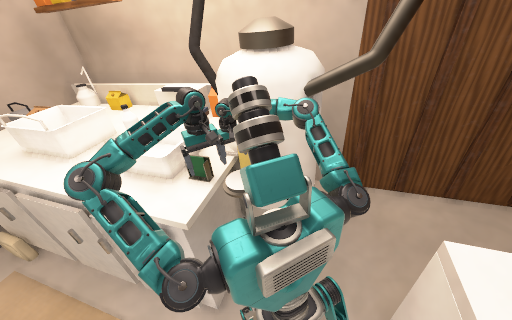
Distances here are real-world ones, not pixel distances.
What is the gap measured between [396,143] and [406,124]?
0.184 m

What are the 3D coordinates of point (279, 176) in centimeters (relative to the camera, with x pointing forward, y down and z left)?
(39.8, 3.1, -4.4)

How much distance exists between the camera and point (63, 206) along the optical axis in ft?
3.692

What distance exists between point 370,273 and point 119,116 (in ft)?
7.836

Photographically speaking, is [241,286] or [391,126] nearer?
[241,286]

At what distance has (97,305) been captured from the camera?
1.477 meters

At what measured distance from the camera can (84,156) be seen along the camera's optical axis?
1350mm

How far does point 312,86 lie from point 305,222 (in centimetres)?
68.2

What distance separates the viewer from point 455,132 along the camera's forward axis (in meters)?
1.652

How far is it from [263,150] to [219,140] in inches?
9.41

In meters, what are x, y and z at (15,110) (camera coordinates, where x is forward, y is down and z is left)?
(1.953, -0.455, 2.213)

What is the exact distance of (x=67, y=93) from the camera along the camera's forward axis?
2321 mm

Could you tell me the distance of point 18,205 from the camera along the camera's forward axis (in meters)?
1.330

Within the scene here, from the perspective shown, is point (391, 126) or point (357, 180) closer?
point (357, 180)

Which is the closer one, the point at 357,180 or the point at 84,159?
the point at 357,180

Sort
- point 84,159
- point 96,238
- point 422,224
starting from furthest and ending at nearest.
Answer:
point 422,224
point 84,159
point 96,238

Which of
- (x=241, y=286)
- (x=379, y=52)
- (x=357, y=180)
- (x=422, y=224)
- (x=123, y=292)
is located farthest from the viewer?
(x=422, y=224)

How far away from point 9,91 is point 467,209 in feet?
13.757

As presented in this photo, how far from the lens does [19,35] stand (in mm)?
1924

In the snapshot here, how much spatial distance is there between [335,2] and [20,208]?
96.96 inches

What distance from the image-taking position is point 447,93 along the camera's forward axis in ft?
5.018

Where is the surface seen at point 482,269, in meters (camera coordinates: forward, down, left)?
(0.598, 0.308, -0.638)

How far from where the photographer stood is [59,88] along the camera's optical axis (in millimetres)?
2248
